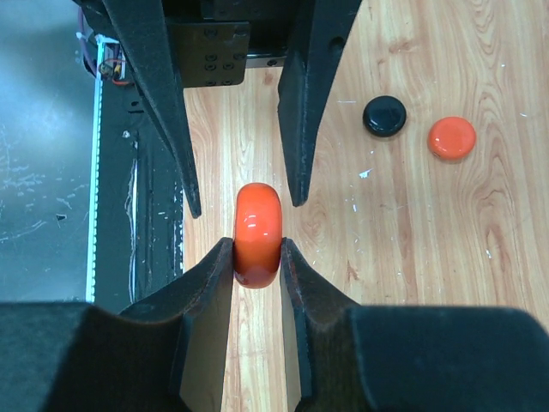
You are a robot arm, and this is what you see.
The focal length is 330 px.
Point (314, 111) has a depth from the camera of 15.6 cm.
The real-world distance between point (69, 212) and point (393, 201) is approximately 41.4 cm.
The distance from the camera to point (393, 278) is 37.4 cm.
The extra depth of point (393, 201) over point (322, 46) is 24.6 cm.
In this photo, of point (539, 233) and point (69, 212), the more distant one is point (69, 212).
